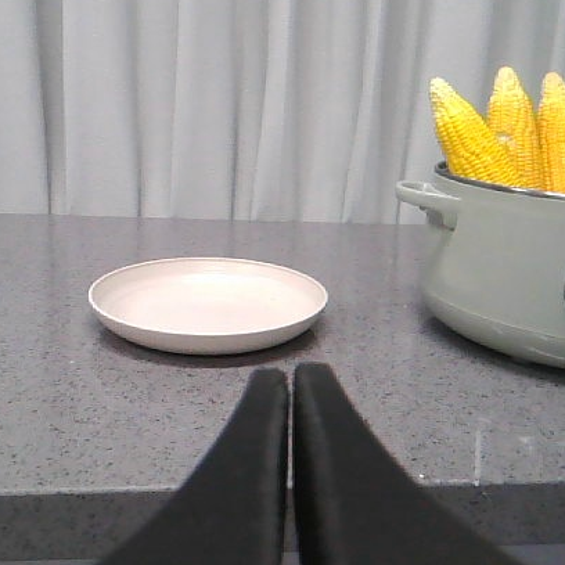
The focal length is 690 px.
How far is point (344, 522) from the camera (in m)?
0.071
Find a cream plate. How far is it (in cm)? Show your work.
Position in the image: (182, 303)
Opposite edges: (92, 306), (324, 306)
Apparent size = 324 - 92 = 232 px
Actual size ≈ 19.0 cm
Depth = focal length * actual size / apparent size = 690 * 19.0 / 232 = 56.5 cm
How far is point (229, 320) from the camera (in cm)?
57.2
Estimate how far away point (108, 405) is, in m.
0.437
